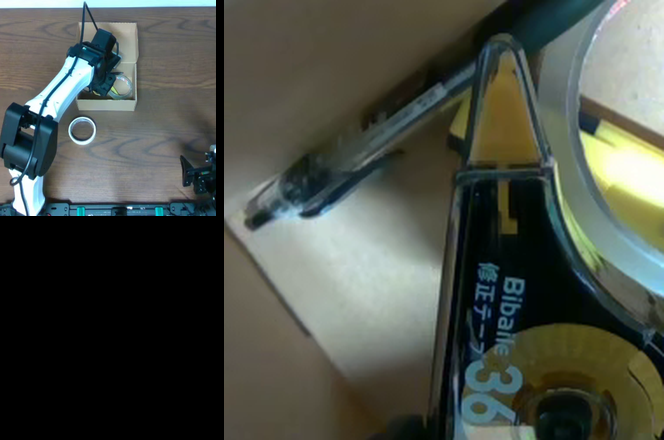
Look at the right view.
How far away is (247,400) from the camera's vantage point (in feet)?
0.475

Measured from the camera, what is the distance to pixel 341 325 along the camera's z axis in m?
0.177

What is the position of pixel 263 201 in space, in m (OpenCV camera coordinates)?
(-0.048, -0.005, 0.167)

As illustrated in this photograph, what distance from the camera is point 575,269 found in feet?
0.270

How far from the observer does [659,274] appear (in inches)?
4.96

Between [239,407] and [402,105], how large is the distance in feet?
0.262

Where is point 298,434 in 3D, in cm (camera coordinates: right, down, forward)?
(-3.6, 5.5, 15.2)

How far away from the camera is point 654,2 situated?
140mm

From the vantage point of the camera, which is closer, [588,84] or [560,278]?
[560,278]

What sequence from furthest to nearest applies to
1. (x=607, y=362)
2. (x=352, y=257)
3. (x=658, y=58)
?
(x=352, y=257) → (x=658, y=58) → (x=607, y=362)

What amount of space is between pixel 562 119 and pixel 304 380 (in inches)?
3.98

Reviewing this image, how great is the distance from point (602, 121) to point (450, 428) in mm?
85

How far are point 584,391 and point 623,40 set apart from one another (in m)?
0.099

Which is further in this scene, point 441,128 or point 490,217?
point 441,128

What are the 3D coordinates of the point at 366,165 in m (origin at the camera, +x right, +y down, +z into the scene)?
(-0.019, -0.014, 0.151)

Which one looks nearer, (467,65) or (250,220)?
(467,65)

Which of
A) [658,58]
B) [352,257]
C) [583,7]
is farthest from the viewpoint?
[352,257]

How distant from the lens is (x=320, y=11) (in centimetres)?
8.0

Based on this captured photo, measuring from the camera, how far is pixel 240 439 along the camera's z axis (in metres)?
0.136

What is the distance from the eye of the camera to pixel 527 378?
83 millimetres

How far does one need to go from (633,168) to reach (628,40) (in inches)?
1.37

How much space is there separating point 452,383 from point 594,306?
0.083ft

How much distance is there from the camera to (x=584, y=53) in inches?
4.94
